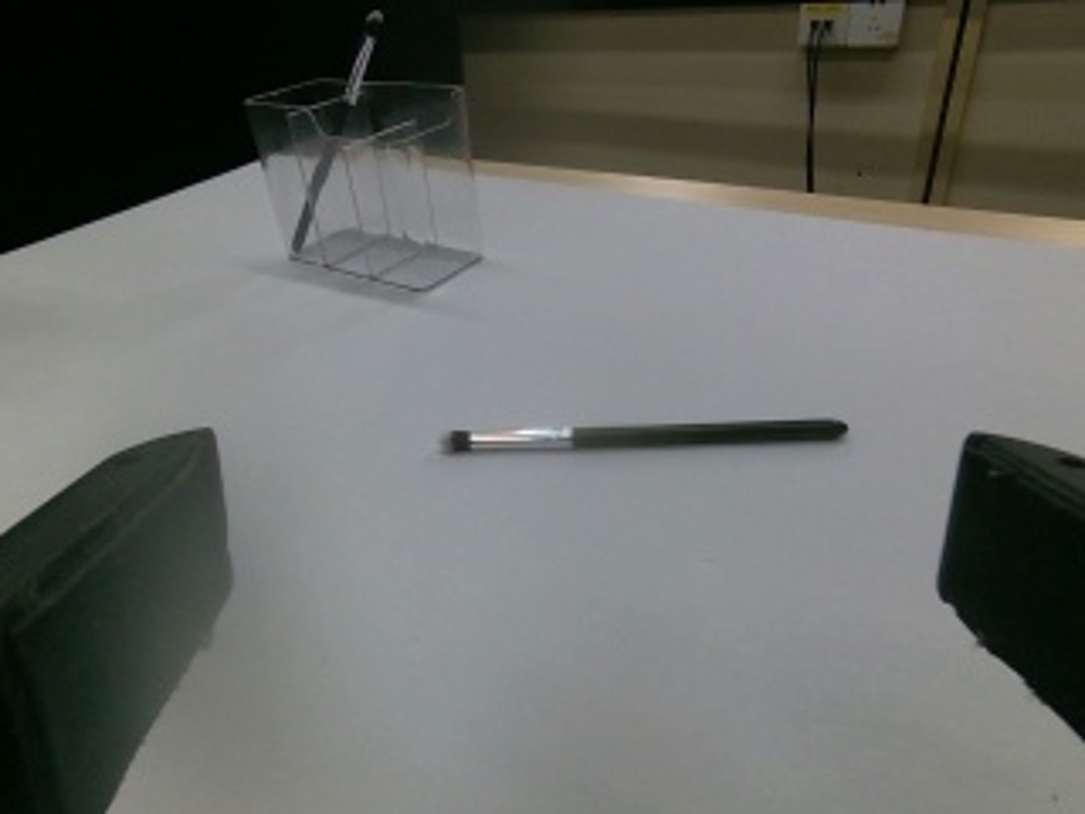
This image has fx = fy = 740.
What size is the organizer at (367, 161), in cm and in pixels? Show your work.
Real size ~ 11.4 cm
Edges: (354, 98), (376, 280)
Size in the image = sqrt((376 - 354)**2 + (280 - 98)**2) = 183 px
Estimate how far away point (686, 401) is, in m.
0.304
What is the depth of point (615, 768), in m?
0.178
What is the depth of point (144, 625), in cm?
7.1
